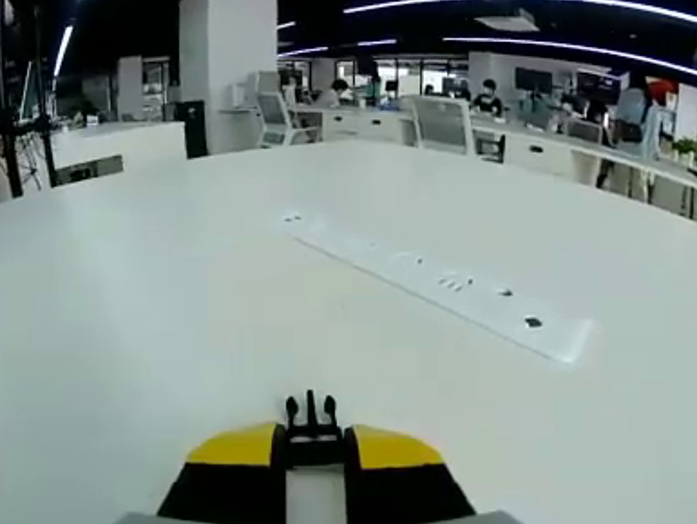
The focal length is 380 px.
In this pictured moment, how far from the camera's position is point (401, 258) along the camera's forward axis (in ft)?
0.979

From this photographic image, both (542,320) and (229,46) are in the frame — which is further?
(229,46)

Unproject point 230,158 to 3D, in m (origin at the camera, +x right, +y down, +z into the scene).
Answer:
(-0.233, -0.207, 0.717)

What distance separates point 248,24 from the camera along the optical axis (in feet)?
13.447

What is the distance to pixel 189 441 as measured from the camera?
0.128 meters

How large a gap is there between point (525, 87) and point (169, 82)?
16.354ft

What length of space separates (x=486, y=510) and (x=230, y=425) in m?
0.104

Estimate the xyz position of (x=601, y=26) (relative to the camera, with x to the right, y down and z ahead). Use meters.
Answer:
(3.390, -3.044, 3.438)

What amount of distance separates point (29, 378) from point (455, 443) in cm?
20.7

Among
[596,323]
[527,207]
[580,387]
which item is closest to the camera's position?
[580,387]

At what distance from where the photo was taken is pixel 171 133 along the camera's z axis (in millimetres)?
1873

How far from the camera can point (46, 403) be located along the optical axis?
127 mm

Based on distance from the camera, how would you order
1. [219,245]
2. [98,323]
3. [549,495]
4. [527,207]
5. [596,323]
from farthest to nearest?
[527,207] > [219,245] > [596,323] > [98,323] > [549,495]

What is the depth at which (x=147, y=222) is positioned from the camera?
35.9cm

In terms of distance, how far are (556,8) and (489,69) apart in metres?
1.338

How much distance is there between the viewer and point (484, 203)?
0.469 metres

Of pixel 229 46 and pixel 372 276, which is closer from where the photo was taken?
pixel 372 276

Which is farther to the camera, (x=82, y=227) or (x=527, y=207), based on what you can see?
(x=527, y=207)

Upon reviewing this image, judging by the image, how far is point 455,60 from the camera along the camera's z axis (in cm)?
448.3

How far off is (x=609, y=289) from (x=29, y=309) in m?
0.440

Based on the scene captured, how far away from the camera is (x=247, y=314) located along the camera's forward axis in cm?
21.5

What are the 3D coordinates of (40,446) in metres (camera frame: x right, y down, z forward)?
(-0.126, 0.078, 0.105)

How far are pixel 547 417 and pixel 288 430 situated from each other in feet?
0.373
